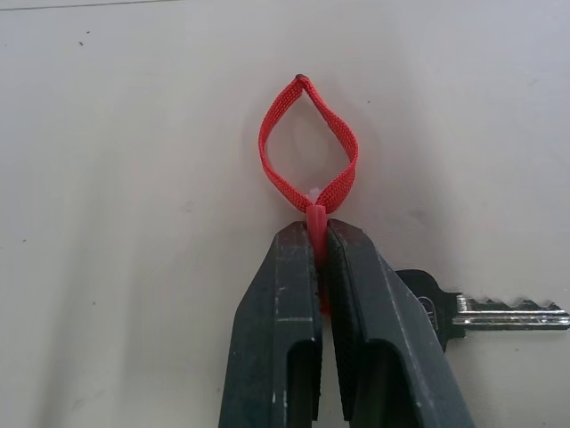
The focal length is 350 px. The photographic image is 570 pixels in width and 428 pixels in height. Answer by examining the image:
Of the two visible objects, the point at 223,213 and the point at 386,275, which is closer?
the point at 386,275

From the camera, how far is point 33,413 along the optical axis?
0.305 ft

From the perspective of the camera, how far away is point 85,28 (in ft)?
0.47

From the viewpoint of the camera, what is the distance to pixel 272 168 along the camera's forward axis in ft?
0.37

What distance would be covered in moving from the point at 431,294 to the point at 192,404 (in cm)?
6.9

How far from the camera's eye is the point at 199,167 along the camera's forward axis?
114 millimetres

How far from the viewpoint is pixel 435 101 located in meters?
0.12

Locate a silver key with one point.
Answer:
(499, 314)

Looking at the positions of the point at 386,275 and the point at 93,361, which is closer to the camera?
the point at 386,275

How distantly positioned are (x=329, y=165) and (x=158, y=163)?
5.6 centimetres

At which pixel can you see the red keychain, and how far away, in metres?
(307, 147), 0.113 metres

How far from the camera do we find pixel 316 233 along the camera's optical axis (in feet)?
0.29

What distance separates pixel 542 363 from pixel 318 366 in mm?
63

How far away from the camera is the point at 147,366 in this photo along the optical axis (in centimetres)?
9.4

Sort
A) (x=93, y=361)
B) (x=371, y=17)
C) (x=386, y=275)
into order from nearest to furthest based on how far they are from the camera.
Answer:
(x=386, y=275) → (x=93, y=361) → (x=371, y=17)

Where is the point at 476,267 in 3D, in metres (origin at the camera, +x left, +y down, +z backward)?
(-0.053, 0.014, -0.096)

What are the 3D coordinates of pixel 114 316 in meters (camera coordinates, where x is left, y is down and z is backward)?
(0.049, 0.029, -0.100)

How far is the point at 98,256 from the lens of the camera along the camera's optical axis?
0.11m
